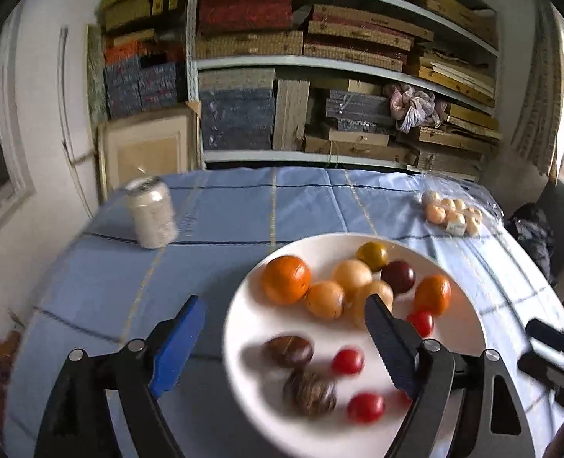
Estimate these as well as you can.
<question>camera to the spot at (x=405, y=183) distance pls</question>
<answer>In camera coordinates, the spot at (x=405, y=183) has a depth of 19.2 inches.</answer>
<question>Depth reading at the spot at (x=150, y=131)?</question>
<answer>The spot at (x=150, y=131) sits 39.5 inches from the camera.</answer>
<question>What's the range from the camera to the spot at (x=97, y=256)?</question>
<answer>The spot at (x=97, y=256) lies at roughly 10.7 inches from the camera.</answer>
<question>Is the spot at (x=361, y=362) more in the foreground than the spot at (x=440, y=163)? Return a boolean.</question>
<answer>True</answer>
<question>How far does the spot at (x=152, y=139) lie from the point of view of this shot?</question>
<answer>The camera is separated from the spot at (x=152, y=139) by 40.1 inches.</answer>
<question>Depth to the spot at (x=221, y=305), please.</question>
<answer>The spot at (x=221, y=305) has a depth from the camera of 9.2 inches.</answer>
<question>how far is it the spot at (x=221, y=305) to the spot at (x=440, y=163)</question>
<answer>Measured in 3D, the distance from the spot at (x=221, y=305) to the spot at (x=440, y=163) is 55.7 inches.</answer>
